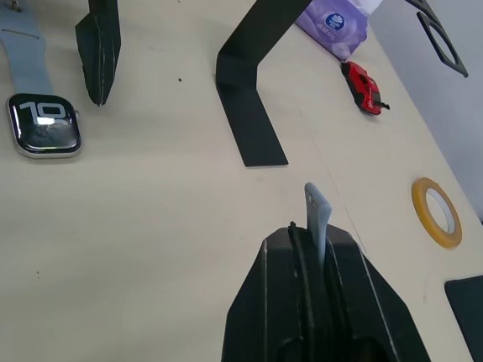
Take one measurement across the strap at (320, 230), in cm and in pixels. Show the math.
True span ~ 1.7 cm
Endpoints: (317, 188), (323, 261)
Span in the image = sqrt((323 - 317)**2 + (261 - 188)**2) = 73 px
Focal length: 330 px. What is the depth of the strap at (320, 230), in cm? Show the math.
Distance = focal length * true span / span in the image = 330 * 1.7 / 73 = 7.7 cm
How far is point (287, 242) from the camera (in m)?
0.077
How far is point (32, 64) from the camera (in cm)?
21.6
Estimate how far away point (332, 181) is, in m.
0.371
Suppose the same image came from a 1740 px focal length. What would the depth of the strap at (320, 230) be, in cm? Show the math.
Distance = focal length * true span / span in the image = 1740 * 1.7 / 73 = 40.5 cm
